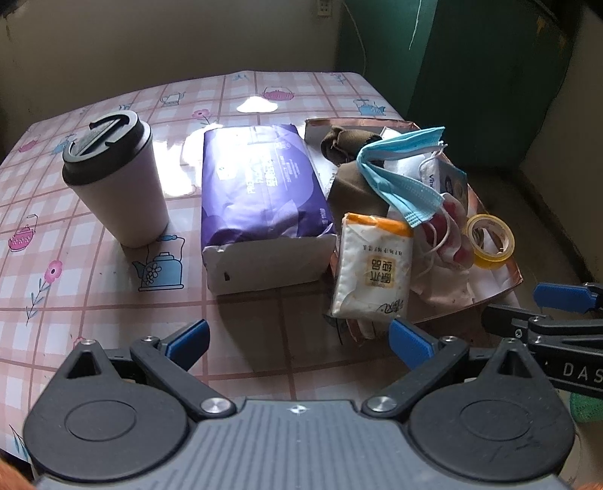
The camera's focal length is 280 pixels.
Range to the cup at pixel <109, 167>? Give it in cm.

It's roughly 16.1 centimetres from the lens.

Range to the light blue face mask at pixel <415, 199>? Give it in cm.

It's roughly 21.1 centimetres from the lens.

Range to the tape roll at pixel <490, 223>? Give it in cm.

It's roughly 25.3 centimetres from the lens.

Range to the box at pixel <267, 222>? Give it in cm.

It's roughly 18.7 centimetres from the lens.

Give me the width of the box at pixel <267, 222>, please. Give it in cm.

Looks like 9.3 centimetres.

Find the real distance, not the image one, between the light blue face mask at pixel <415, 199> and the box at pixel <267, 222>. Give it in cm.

Around 12.0 centimetres, point to point.

